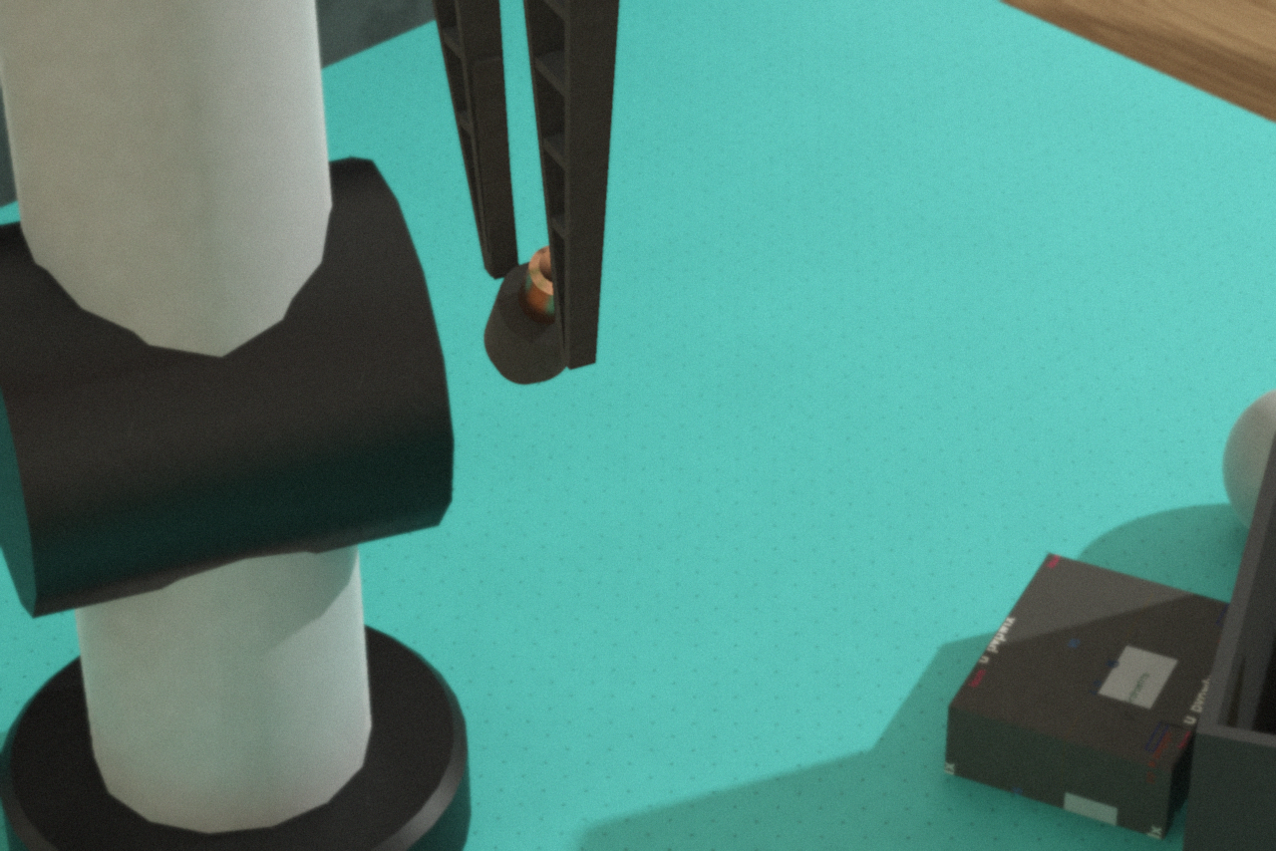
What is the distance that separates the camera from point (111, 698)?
94.3 cm

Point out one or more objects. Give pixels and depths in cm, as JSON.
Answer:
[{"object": "box", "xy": [1091, 696], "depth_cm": 101.3}]

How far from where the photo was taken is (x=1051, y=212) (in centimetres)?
130.3

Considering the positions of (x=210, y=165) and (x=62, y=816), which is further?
(x=62, y=816)

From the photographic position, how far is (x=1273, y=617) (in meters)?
0.945

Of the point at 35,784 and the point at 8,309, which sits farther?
the point at 35,784

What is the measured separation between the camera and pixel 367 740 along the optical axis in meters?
0.988

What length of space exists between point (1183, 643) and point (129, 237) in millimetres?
376

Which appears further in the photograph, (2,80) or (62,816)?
(62,816)

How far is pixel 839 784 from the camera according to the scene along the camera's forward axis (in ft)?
3.356

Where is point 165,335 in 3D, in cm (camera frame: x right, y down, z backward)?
(-12.3, -2.4, -85.9)

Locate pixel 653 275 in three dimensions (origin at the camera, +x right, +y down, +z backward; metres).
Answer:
(0.006, -0.058, -1.268)

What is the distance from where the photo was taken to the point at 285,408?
0.869m

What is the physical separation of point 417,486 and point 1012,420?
1.143 ft

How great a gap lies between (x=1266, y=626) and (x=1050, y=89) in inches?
19.96

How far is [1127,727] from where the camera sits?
3.282 ft

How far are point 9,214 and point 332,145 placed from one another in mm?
135

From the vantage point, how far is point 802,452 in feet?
3.837
